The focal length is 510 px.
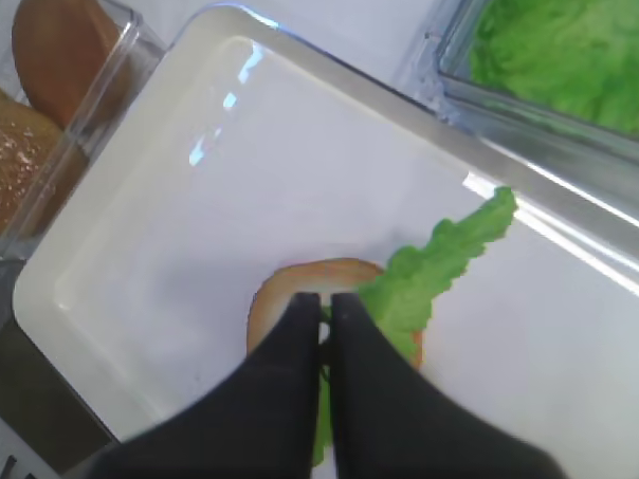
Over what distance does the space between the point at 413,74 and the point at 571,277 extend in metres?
0.142

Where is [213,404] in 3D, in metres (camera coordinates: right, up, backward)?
(-0.014, -0.022, -0.071)

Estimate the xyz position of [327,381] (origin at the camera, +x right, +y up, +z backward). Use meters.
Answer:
(0.002, -0.032, -0.118)

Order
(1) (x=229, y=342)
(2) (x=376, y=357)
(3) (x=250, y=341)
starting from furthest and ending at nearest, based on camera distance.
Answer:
(1) (x=229, y=342)
(3) (x=250, y=341)
(2) (x=376, y=357)

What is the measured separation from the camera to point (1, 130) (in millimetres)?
339

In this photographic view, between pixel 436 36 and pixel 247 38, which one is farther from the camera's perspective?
pixel 247 38

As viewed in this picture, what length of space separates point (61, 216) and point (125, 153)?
0.058m

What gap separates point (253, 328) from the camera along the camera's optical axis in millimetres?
288

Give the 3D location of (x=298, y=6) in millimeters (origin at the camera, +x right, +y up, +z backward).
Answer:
(-13, 152, -335)

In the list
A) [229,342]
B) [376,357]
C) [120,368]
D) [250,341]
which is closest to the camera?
[376,357]

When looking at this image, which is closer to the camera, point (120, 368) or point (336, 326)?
point (336, 326)

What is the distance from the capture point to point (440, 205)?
0.281m

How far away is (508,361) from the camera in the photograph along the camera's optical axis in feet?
0.839

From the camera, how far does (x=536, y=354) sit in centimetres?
25.2

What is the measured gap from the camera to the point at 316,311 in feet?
0.348

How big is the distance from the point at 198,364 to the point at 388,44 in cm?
22.4

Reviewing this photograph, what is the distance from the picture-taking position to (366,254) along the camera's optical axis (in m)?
0.290

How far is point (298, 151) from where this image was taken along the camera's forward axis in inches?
12.47

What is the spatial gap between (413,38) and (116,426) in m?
0.286

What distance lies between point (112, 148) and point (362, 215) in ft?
0.572

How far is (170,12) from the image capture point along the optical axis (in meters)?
0.372

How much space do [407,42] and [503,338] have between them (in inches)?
6.96

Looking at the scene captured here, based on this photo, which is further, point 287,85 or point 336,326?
point 287,85
